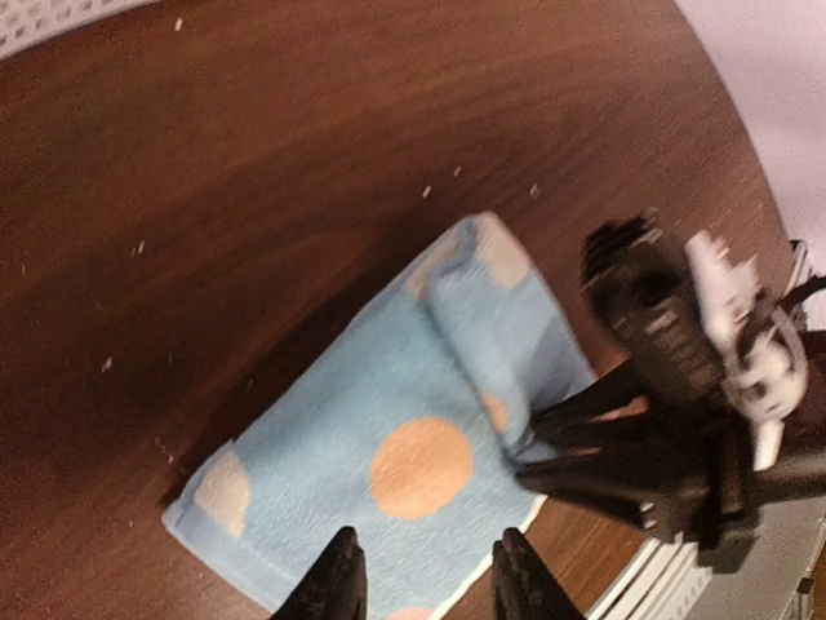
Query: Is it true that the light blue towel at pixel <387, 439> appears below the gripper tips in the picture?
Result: No.
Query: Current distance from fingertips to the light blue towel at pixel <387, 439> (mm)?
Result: 76 mm.
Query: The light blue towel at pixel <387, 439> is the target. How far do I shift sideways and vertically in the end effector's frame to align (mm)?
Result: Left: 16 mm / down: 24 mm.
